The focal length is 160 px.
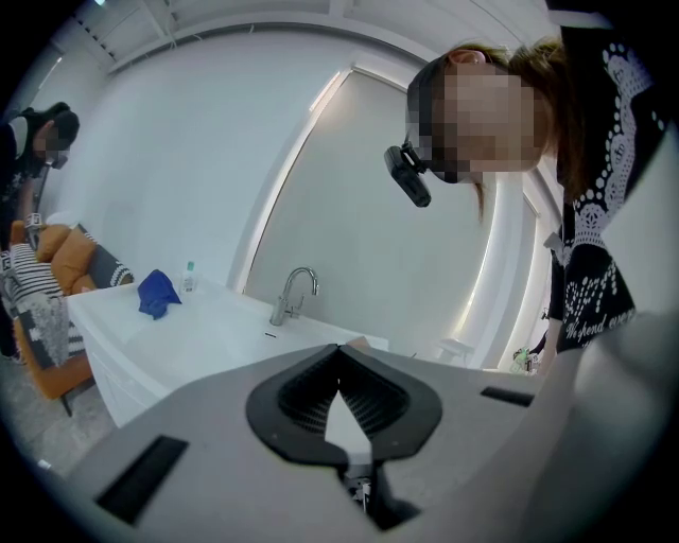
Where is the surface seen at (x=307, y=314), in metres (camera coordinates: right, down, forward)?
(-0.163, 0.248, 0.850)

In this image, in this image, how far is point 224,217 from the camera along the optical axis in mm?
592

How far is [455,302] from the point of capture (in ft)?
3.40

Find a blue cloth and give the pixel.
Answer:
[157, 292]

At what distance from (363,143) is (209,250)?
1.01m

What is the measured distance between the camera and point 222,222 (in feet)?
1.94

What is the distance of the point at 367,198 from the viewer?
0.85m

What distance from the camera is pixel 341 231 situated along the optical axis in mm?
845

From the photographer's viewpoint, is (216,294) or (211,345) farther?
(216,294)

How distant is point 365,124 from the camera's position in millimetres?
811

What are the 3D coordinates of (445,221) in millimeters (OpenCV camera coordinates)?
(737, -328, 952)

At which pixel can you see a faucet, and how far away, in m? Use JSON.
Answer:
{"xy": [279, 311], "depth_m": 0.579}

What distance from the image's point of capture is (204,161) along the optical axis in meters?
0.55

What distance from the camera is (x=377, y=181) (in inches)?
33.56

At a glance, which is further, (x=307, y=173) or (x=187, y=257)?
(x=307, y=173)

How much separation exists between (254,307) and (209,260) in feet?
0.95

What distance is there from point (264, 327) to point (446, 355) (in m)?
0.58

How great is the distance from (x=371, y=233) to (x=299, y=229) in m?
0.39

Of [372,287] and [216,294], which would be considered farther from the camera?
[372,287]
